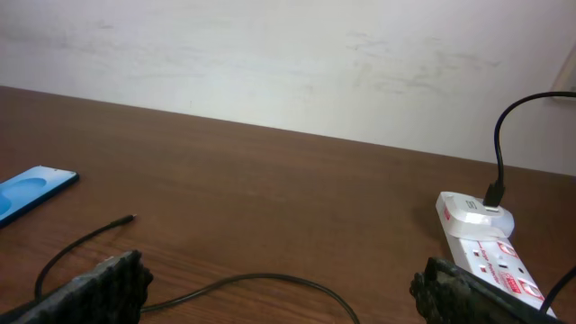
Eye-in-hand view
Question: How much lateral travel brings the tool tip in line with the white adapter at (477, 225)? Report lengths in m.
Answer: right 0.217 m

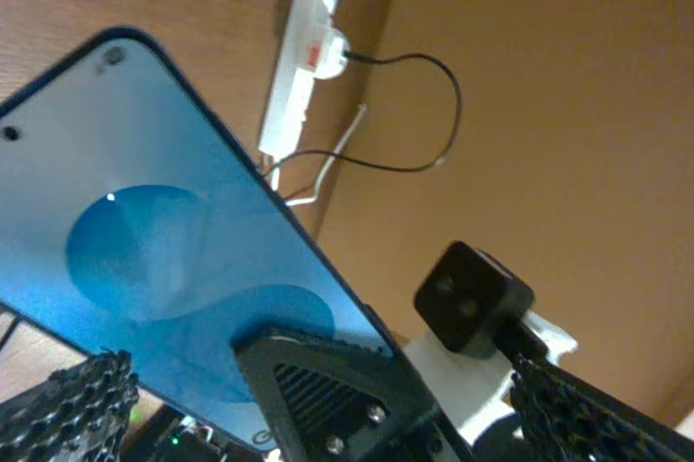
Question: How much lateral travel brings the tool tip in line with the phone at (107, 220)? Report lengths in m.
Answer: left 0.058 m

